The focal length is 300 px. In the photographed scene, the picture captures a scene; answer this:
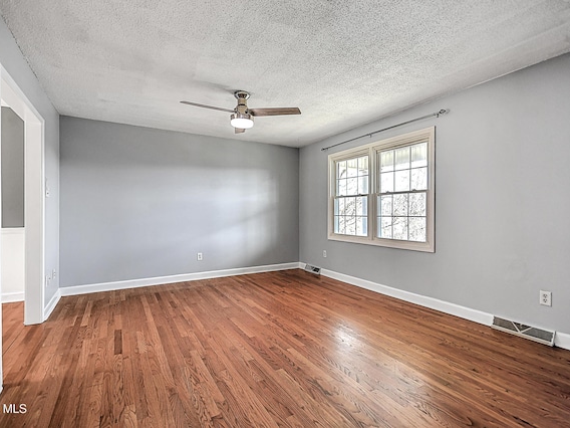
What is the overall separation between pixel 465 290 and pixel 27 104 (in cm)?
475

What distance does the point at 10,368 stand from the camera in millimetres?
2358

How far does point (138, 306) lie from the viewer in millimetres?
3872

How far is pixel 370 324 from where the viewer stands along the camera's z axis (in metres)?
3.18

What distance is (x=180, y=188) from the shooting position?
525 cm

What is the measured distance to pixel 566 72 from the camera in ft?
8.37

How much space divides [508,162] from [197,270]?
4.74 metres

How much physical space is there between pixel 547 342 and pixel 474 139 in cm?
207

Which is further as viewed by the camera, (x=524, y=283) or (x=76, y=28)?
(x=524, y=283)

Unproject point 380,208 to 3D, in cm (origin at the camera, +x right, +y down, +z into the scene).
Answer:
(144, -8, 447)

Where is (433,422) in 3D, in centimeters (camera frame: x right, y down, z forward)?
(83, 116, 166)

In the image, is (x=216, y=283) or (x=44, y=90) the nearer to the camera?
(x=44, y=90)

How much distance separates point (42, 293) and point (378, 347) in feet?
11.5

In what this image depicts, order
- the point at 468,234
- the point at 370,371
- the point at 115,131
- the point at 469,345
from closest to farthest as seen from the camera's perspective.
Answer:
1. the point at 370,371
2. the point at 469,345
3. the point at 468,234
4. the point at 115,131

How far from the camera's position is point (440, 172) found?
11.8 ft

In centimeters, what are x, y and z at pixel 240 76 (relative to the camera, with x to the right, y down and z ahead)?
(-45, -140, 310)

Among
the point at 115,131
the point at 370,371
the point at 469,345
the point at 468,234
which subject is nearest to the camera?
the point at 370,371

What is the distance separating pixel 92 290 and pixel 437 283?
4.82 metres

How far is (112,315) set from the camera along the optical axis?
3.55m

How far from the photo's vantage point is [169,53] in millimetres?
2670

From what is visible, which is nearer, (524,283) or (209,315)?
(524,283)

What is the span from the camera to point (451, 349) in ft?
8.40

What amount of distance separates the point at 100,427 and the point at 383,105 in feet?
13.3
